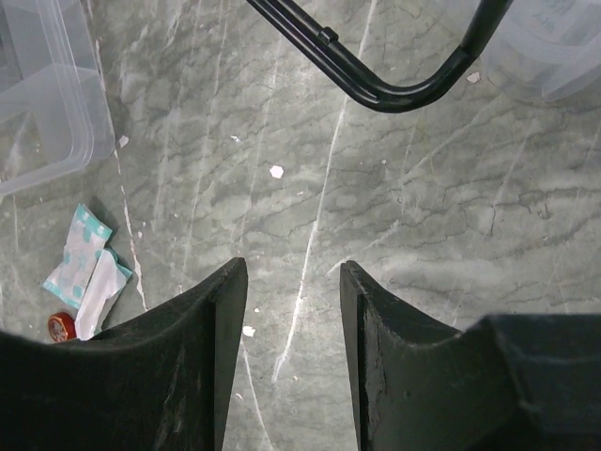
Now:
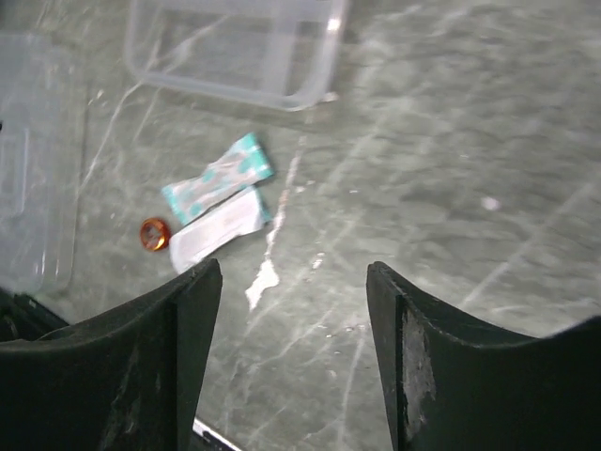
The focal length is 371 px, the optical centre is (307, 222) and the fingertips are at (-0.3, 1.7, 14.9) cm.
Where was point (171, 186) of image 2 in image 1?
[49, 279]
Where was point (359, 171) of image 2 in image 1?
[172, 195]
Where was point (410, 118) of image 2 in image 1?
[185, 127]
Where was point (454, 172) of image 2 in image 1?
[236, 158]
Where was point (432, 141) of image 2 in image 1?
[209, 138]
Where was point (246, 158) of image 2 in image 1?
[85, 226]
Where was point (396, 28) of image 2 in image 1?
[141, 53]
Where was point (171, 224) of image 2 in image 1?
[71, 312]
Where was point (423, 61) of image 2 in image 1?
[173, 71]
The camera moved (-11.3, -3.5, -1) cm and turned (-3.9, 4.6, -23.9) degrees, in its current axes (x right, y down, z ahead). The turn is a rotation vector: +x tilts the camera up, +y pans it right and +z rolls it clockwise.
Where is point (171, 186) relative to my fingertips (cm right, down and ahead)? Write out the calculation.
Same point in image 1: (49, 279)
Lens distortion: small
Corrected for the turn = (49, 279) rotated by (3.9, -4.6, 23.9) degrees = (6, 134)
Shift in x = 6 - 171 = -165 px
Pixels from centre = 6 - 307 = -301 px
Depth = (focal length · move right - pixels from centre · move ahead) / shift = (371 · (-11.3) - (-301) · (-1)) / (-165) = (-4192.3 - 301) / (-165) = -4493.3 / (-165) = 27.2 cm
Right of the camera = (x - centre x) · depth / focal length = (171 - 307) · 27.2 / 371 = -10.0 cm
Down from the camera = (y - centre y) · depth / focal length = (186 - 222) · 27.2 / 371 = -2.6 cm
From the fingertips = (right, down, depth) - fingertips = (-10.0, -2.6, 27.2) - (-0.3, 1.7, 14.9) = (-9.7, -4.3, 12.3) cm
Would the fingertips close on that exact spot? no
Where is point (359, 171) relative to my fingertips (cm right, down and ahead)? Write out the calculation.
Same point in image 1: (172, 195)
Lens distortion: small
Corrected for the turn = (172, 195) rotated by (3.9, -4.6, 23.9) degrees = (165, 108)
Shift in x = 165 - 359 = -194 px
Pixels from centre = 165 - 307 = -142 px
Depth = (focal length · move right - pixels from centre · move ahead) / shift = (371 · (-11.3) - (-142) · (-1)) / (-194) = (-4192.3 - 142) / (-194) = -4334.3 / (-194) = 22.3 cm
Right of the camera = (x - centre x) · depth / focal length = (359 - 307) · 22.3 / 371 = 3.1 cm
Down from the camera = (y - centre y) · depth / focal length = (171 - 222) · 22.3 / 371 = -3.1 cm
From the fingertips = (right, down, depth) - fingertips = (3.1, -3.1, 22.3) - (-0.3, 1.7, 14.9) = (3.4, -4.8, 7.4) cm
Would the fingertips close on that exact spot? no
